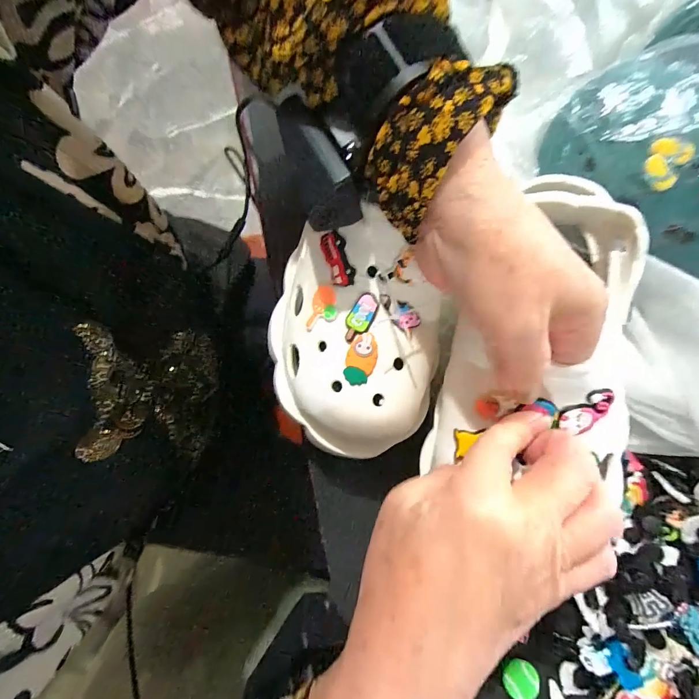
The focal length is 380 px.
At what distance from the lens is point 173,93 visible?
1295 mm

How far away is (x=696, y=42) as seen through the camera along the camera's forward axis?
238 mm

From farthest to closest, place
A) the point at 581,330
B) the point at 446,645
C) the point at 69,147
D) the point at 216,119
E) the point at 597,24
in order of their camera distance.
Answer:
the point at 216,119 → the point at 597,24 → the point at 69,147 → the point at 581,330 → the point at 446,645

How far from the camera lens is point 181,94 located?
1289 mm

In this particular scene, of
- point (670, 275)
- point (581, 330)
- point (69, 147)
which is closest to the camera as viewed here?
point (581, 330)

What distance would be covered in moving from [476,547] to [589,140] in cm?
26.4

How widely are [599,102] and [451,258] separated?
0.188m

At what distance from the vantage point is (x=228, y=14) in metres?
0.192

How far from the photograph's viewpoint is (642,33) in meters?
0.288

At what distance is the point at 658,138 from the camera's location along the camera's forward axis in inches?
9.19

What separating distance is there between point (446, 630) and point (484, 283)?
135mm

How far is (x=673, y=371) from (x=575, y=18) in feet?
0.889

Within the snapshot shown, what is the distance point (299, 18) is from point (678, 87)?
234mm

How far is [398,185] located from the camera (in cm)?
16.9

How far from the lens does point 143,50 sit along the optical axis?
4.249 ft

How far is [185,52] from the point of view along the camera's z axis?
4.101ft

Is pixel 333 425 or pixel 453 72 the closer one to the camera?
pixel 453 72

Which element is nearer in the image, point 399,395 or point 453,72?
point 453,72

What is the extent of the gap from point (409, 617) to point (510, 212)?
0.165m

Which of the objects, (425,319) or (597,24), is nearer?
(425,319)

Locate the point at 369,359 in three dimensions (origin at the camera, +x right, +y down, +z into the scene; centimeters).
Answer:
(1.2, 0.6, 22.1)

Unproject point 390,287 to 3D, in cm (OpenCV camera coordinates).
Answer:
(2.4, -3.7, 22.1)

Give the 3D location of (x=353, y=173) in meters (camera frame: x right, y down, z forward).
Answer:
(0.002, -0.093, 0.198)
